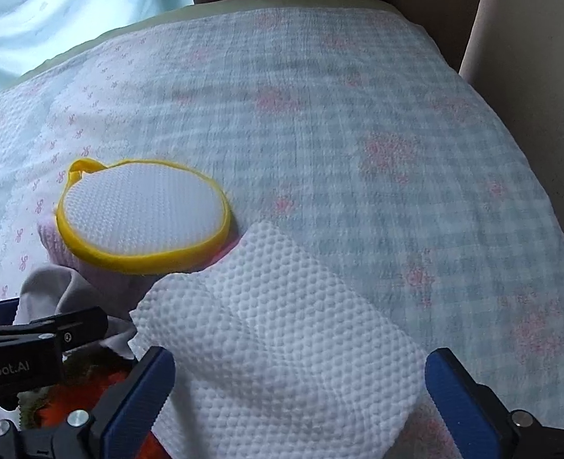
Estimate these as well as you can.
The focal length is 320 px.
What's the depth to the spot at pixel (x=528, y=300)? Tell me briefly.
The depth is 15.5cm.

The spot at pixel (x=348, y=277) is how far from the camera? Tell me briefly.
Looks like 18.1cm.

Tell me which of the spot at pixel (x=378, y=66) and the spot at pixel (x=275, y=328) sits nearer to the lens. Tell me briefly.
It's the spot at pixel (x=275, y=328).

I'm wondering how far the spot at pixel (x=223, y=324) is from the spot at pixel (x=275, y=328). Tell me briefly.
They're about 2.0cm apart.

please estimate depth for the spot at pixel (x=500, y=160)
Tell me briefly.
Estimated at 21.3cm.

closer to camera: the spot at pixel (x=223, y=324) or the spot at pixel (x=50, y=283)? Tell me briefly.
It's the spot at pixel (x=223, y=324).

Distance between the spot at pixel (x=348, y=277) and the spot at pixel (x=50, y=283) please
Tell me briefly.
roughly 19.1cm

